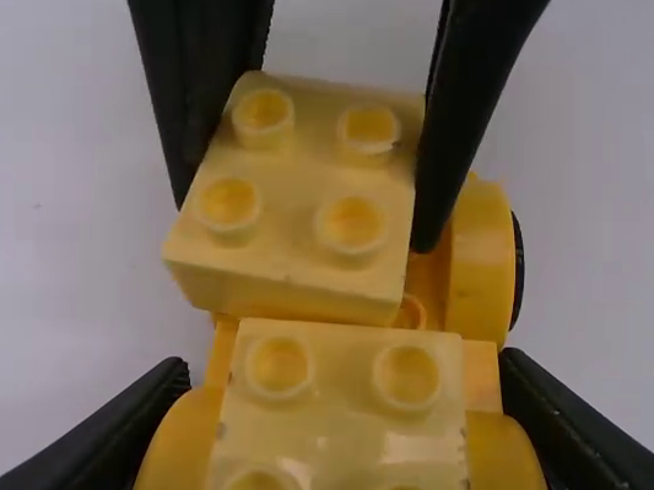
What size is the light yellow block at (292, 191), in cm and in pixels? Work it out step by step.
Real size ≈ 3.8 cm
Endpoints: (277, 317), (306, 81)
Size in pixels = sqrt((306 - 277)^2 + (317 - 81)^2) = 238 px
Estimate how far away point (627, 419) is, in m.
0.096
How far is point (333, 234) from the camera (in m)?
0.065
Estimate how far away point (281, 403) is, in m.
0.061
